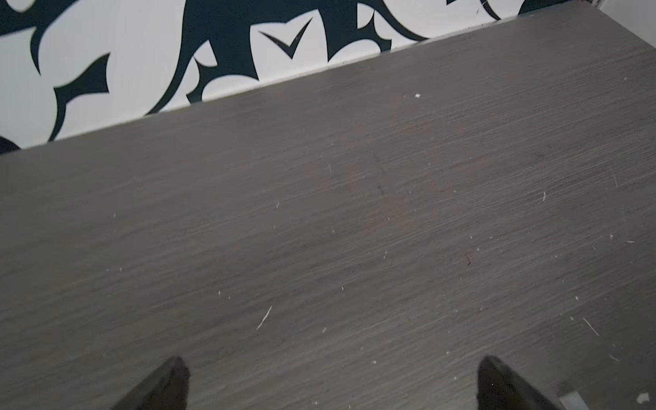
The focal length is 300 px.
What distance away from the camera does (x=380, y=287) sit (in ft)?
1.023

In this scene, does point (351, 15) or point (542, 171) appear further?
point (351, 15)

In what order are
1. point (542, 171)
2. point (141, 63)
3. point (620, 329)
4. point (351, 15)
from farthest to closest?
point (351, 15) → point (141, 63) → point (542, 171) → point (620, 329)

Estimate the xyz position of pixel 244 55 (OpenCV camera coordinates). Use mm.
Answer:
(-132, -223, 478)

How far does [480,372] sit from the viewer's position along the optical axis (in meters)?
0.094

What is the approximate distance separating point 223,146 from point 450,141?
31.3cm

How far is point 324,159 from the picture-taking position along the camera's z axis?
403 mm

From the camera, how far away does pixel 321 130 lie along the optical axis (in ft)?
1.411

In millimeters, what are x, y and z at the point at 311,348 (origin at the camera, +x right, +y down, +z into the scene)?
(-15, 128, 287)

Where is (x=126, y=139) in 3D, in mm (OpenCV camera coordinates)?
(-297, -91, 444)

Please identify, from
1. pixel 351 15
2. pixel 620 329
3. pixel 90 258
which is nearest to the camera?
pixel 620 329

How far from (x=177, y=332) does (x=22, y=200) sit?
0.299 metres

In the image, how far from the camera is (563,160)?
0.379 m

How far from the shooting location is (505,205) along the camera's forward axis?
1.149 feet

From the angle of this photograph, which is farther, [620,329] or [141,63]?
[141,63]

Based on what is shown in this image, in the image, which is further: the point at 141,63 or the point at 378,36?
the point at 378,36

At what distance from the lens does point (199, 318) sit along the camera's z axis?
1.007ft

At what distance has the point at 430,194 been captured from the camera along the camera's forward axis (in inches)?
14.35

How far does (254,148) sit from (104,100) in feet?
0.843

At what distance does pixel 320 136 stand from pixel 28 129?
449 millimetres

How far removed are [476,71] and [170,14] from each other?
455mm

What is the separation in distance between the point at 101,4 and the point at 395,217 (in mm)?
443

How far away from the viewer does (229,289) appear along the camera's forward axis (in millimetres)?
320
